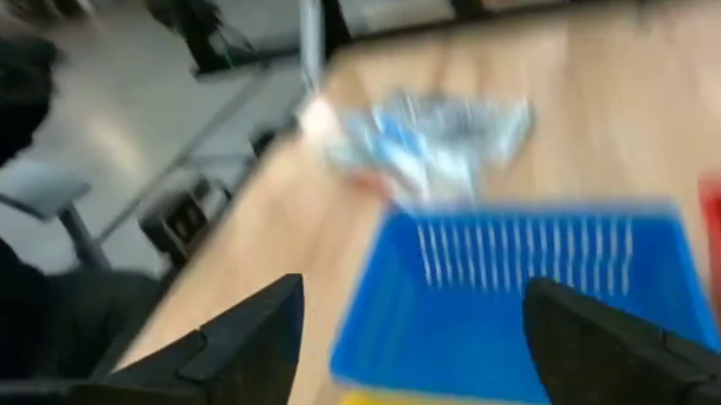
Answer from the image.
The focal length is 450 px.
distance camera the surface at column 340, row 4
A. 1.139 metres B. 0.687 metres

B

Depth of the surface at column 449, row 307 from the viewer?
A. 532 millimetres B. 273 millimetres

B

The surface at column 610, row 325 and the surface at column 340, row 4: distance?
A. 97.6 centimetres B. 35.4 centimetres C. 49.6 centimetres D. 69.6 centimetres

D

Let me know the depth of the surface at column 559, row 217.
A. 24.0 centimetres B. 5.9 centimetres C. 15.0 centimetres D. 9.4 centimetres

A

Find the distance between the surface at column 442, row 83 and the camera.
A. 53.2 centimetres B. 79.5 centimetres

A

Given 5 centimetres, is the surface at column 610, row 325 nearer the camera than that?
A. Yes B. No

B

